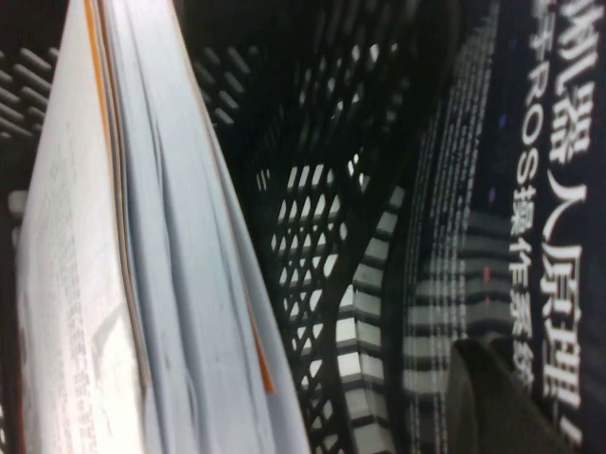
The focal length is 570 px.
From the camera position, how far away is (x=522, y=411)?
0.264 ft

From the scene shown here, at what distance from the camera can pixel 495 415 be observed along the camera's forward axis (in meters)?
0.08

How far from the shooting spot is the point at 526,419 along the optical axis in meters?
0.08

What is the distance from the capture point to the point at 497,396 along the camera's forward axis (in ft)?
0.28
